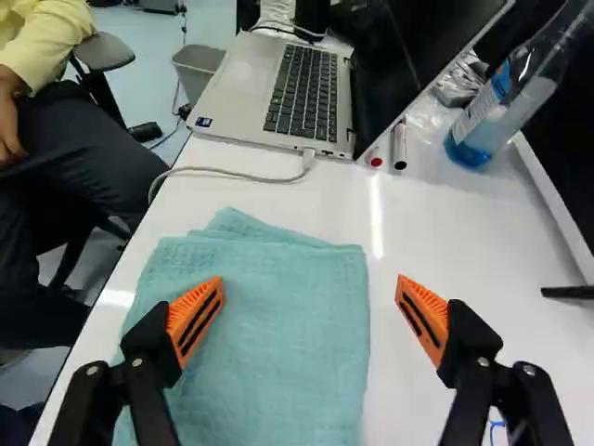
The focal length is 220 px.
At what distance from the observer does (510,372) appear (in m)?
0.101

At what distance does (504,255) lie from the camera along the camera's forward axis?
0.880 feet

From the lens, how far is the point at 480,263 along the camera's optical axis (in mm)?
257

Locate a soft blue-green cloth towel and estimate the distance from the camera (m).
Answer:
(287, 326), 0.174 m

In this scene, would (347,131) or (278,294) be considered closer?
(278,294)

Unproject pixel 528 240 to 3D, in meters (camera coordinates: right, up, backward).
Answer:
(0.294, -0.012, -0.288)

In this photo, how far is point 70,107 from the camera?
45.8 centimetres

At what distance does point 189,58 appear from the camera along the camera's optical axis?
3.824ft

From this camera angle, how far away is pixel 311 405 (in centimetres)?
15.1

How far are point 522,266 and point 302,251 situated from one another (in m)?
0.272

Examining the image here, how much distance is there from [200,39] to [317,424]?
9.017 feet

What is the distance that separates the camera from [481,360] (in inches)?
4.09

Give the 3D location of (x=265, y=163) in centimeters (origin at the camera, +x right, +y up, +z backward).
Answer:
(-5.1, 8.7, -28.5)

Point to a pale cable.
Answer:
(241, 175)

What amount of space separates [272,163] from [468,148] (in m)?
0.288

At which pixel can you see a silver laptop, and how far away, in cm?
(306, 92), 36.7 cm

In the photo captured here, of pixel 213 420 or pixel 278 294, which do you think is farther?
pixel 278 294

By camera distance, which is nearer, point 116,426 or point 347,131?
point 116,426

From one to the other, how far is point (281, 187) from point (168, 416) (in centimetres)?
22.5

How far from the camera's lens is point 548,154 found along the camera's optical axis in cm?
30.3
